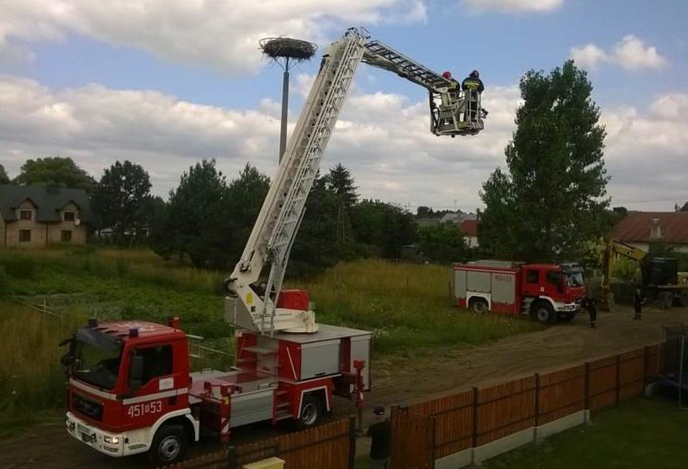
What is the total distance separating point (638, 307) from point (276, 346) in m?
25.1

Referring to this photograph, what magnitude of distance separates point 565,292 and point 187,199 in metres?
37.1

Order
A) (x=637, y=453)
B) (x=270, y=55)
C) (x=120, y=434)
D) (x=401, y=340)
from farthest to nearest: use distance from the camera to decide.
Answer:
(x=270, y=55), (x=401, y=340), (x=637, y=453), (x=120, y=434)

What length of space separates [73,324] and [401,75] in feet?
41.3

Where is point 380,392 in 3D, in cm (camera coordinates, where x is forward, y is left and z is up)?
(1680, -97, -420)

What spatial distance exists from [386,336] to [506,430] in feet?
35.3

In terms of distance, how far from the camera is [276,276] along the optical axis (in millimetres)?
13641

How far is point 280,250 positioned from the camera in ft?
45.9

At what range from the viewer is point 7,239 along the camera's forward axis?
239ft

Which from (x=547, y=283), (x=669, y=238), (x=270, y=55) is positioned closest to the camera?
(x=547, y=283)

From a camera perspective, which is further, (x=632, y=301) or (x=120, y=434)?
(x=632, y=301)

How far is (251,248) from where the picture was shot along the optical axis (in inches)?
538

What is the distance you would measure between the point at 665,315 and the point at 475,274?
433 inches

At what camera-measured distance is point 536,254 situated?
32.8 metres

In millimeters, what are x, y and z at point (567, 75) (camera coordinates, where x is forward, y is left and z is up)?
(32688, -11500, 8208)

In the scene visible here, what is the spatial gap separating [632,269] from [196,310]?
2968 centimetres

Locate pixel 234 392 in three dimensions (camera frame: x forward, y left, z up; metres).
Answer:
(11.51, 1.99, -2.87)

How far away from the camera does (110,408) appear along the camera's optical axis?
382 inches

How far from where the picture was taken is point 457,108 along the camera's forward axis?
16.7 m

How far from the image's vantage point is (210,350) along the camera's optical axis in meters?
18.8

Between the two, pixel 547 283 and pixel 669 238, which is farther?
pixel 669 238

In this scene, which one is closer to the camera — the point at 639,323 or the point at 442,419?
the point at 442,419

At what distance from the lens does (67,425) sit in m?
10.7
